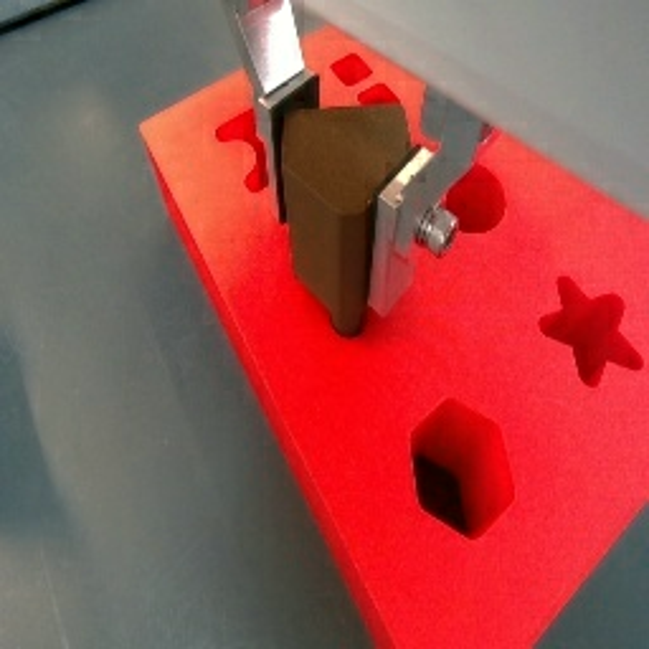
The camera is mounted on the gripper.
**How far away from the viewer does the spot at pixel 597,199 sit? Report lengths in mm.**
180mm

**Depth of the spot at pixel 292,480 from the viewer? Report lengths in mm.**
178mm

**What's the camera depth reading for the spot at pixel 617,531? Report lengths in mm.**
123mm

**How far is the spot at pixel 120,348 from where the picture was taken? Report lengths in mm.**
204mm

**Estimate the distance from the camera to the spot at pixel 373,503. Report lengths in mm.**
126mm

